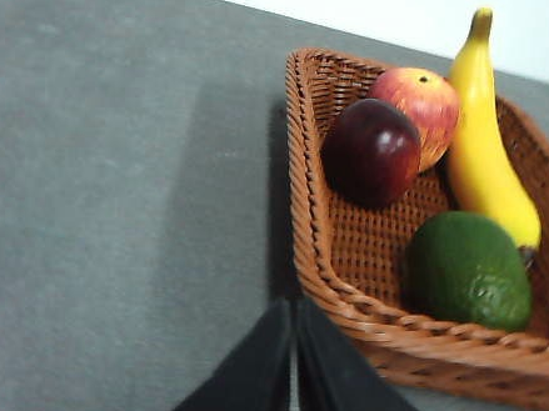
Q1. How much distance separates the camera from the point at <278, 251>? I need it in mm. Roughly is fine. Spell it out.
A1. three hundred twenty-seven millimetres

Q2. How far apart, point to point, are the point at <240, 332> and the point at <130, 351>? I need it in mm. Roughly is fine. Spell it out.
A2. fifty-one millimetres

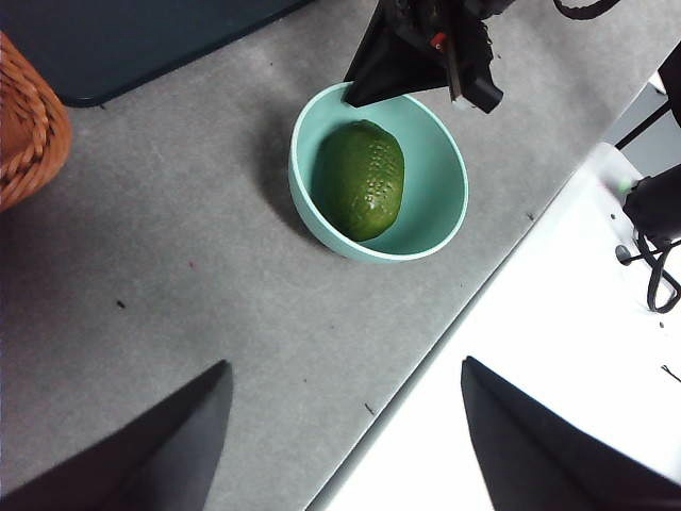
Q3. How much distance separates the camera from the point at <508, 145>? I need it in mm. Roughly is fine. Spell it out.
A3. four hundred twenty-nine millimetres

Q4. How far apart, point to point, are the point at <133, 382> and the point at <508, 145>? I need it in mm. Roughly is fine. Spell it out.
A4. three hundred forty-nine millimetres

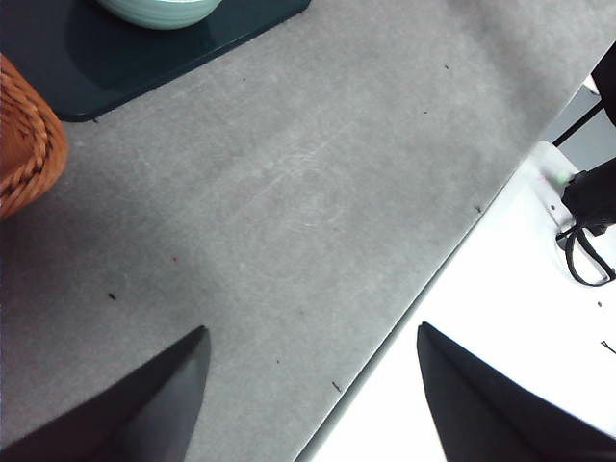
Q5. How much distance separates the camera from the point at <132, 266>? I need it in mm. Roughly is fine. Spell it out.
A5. two hundred seventy-nine millimetres

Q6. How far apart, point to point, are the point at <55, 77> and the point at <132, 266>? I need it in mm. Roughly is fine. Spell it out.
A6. one hundred thirty-nine millimetres

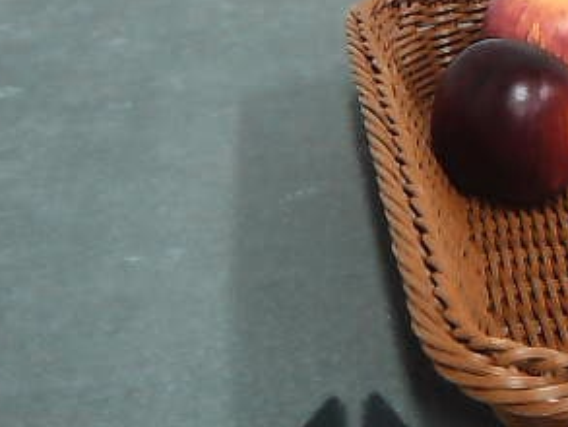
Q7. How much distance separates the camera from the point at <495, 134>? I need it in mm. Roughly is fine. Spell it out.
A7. three hundred thirty millimetres

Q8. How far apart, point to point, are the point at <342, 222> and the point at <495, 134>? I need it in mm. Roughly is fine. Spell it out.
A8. eighty millimetres

